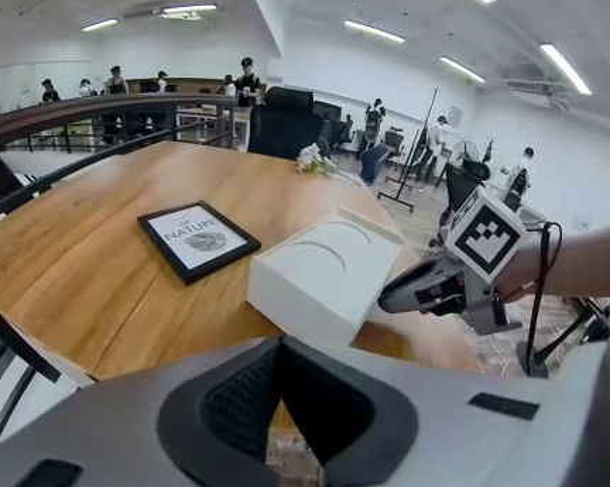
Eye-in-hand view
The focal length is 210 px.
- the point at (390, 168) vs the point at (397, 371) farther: point at (390, 168)
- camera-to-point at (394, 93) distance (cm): 425
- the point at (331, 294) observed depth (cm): 24
